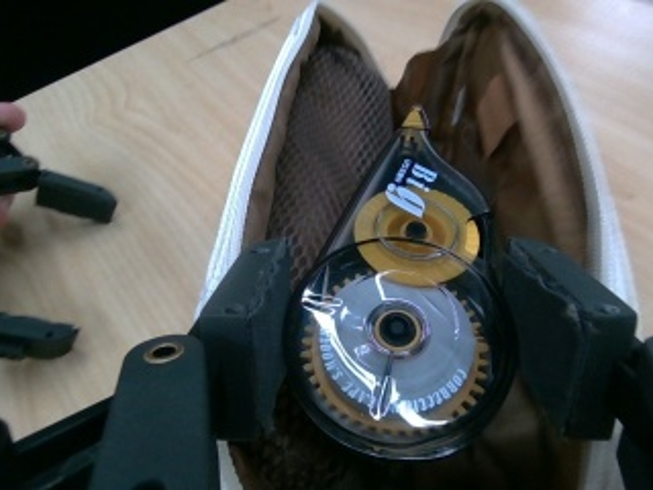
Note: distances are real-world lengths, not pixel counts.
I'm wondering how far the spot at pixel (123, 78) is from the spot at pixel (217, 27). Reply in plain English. As the crow flies, the spot at pixel (217, 27) to the spot at pixel (123, 78) is 9.6 centimeters.
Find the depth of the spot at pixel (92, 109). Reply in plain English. From the lens, the spot at pixel (92, 109) is about 36.4 centimeters away.
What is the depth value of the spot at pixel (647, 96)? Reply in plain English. Measured from the camera, the spot at pixel (647, 96) is 26.1 centimeters away.
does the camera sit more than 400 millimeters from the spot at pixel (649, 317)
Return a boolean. false
